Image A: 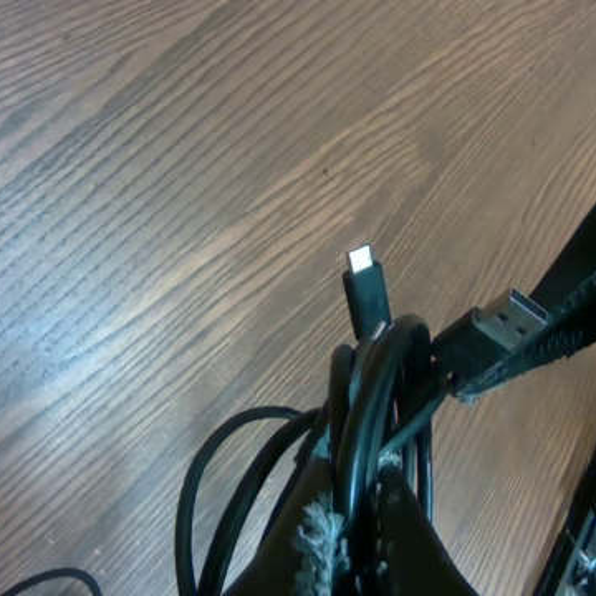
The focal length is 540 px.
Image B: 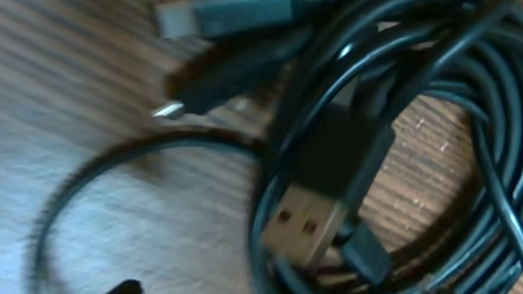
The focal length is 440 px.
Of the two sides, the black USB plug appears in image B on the right.
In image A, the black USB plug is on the right.
